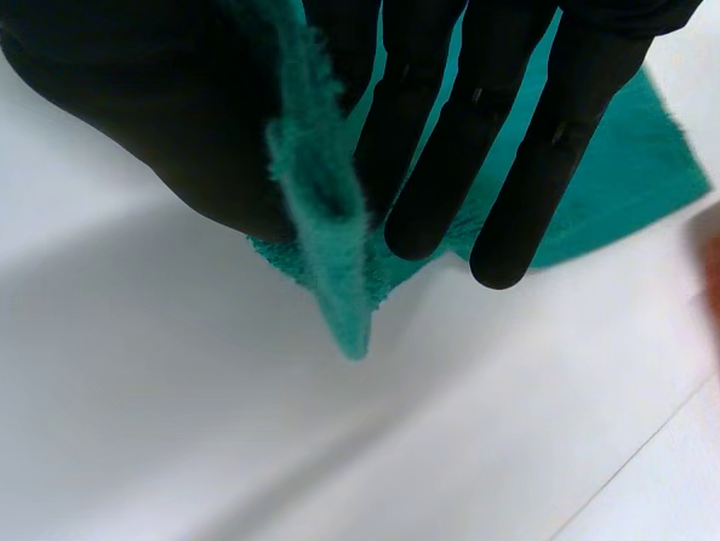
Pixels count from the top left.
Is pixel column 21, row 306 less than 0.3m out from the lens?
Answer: yep
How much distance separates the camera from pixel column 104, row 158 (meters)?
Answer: About 0.16m from the camera.
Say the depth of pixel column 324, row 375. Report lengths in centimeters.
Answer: I'd estimate 18cm.
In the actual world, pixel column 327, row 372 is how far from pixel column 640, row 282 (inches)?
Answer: They're about 7in apart.
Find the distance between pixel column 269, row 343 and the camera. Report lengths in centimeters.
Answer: Depth: 17cm.
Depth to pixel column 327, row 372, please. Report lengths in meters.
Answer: 0.18m.
